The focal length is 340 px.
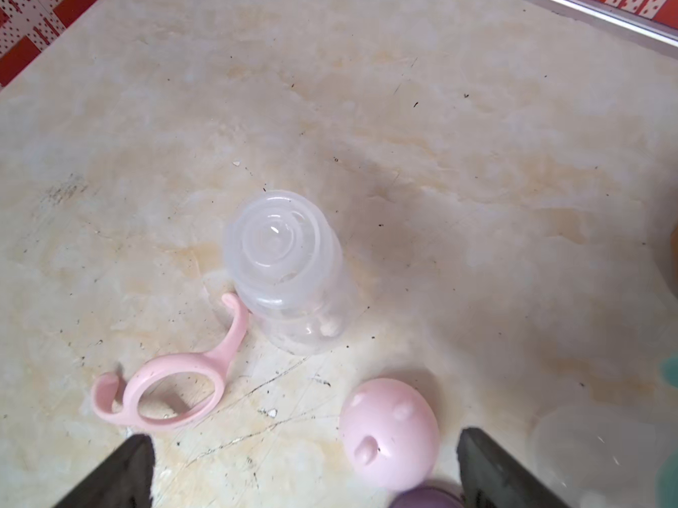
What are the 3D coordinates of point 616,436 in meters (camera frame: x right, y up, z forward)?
(0.191, -0.120, 0.256)

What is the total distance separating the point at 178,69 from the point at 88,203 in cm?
17.7

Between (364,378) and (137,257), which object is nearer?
(364,378)

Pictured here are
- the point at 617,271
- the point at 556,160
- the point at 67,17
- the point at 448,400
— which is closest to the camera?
the point at 448,400

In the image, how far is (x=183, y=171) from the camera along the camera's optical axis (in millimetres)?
337

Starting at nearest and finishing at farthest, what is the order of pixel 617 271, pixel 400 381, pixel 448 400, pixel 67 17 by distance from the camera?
pixel 400 381 → pixel 448 400 → pixel 617 271 → pixel 67 17

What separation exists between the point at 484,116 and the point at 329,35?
0.19 meters

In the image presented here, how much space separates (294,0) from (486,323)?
39.4 centimetres

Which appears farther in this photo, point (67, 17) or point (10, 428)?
point (67, 17)

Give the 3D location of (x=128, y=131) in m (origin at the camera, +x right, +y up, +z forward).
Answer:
(-0.234, 0.127, 0.356)

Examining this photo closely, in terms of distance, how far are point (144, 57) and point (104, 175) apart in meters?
0.15

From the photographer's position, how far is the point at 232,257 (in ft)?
0.54

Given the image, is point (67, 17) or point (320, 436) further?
point (67, 17)

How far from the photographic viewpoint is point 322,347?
10.88 inches

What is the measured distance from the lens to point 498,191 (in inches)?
12.67

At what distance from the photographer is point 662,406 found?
26.3cm

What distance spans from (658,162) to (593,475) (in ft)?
0.82

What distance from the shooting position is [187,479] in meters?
0.24

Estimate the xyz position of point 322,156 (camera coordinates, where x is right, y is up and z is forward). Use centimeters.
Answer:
(-1.8, 8.9, 33.9)

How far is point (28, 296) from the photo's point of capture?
0.30 meters

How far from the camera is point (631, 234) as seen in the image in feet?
1.01

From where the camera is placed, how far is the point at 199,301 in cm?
29.2

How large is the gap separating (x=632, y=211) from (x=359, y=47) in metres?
0.29
